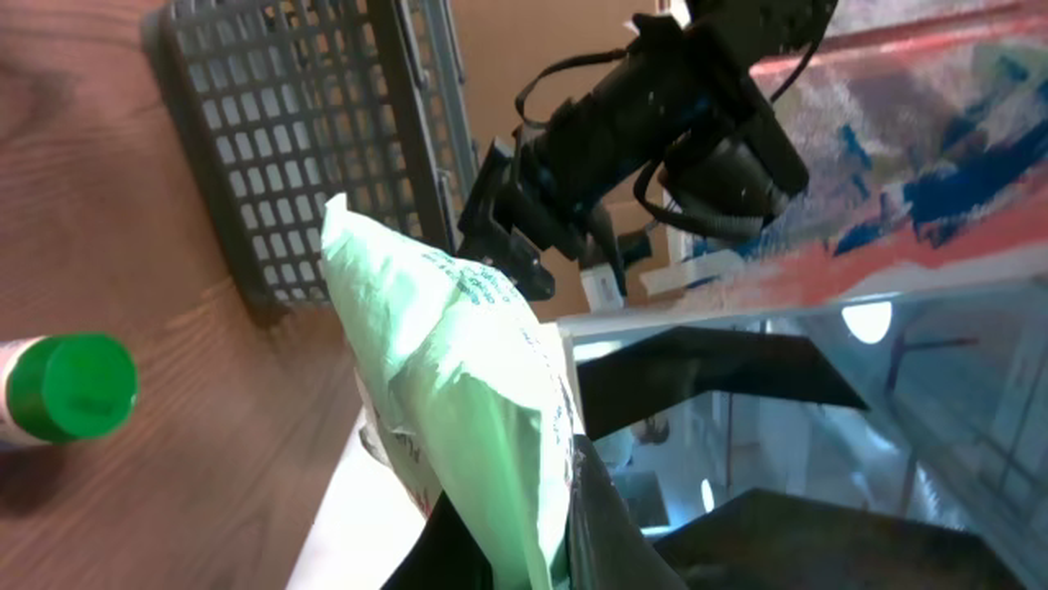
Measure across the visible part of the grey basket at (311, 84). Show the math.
True size ≈ 35.0 cm
Edge pixels: (191, 159), (465, 119)
Size in the image = √((465 - 191)² + (159 - 119)²) = 277 px
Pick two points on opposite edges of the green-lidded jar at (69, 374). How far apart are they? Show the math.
True size ≈ 6.3 cm
Edge pixels: (69, 335), (69, 441)
Size in the image = 441 - 335 = 106 px
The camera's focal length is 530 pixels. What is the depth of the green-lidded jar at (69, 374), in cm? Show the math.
Distance = focal length × true size / size in the image = 530 × 6.3 / 106 = 31.5 cm
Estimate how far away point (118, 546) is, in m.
0.42
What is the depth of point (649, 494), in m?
0.76
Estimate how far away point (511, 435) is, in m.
0.07
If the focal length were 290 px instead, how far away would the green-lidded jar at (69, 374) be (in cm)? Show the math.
Distance = focal length × true size / size in the image = 290 × 6.3 / 106 = 17.2 cm
